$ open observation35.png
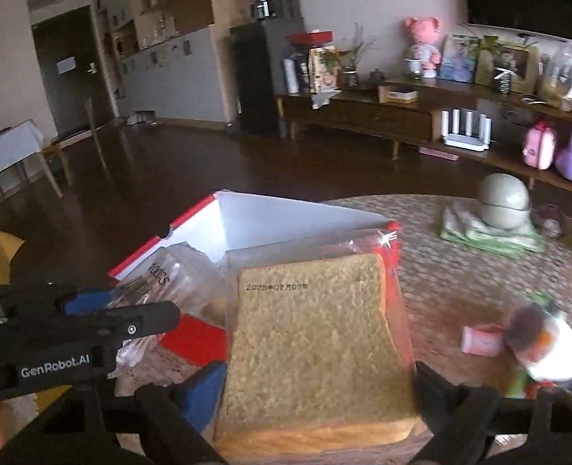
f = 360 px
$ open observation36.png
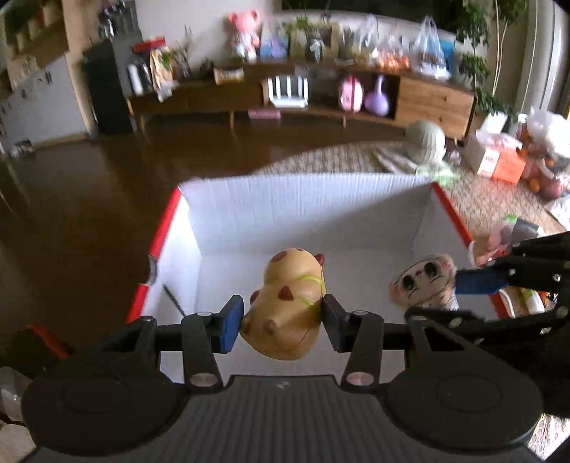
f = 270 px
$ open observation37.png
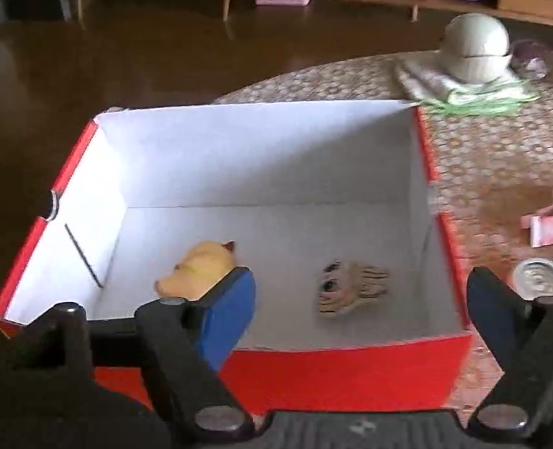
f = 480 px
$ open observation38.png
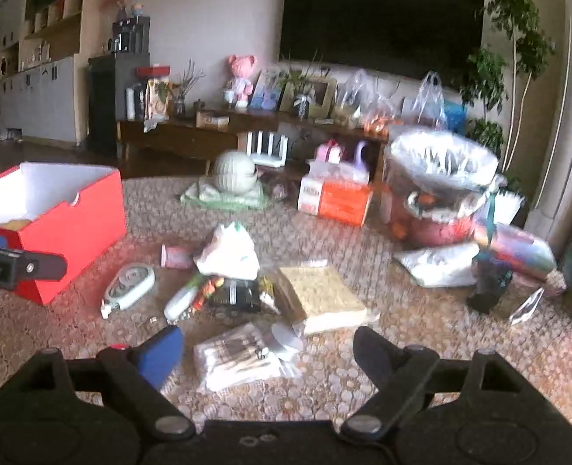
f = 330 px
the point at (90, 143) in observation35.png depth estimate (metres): 3.83
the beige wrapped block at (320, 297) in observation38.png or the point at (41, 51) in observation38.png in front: beige wrapped block at (320, 297) in observation38.png
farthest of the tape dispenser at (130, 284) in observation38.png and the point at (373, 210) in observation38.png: point at (373, 210) in observation38.png
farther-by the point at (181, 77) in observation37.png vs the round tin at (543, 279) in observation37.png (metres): 1.30
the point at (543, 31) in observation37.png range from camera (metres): 1.43
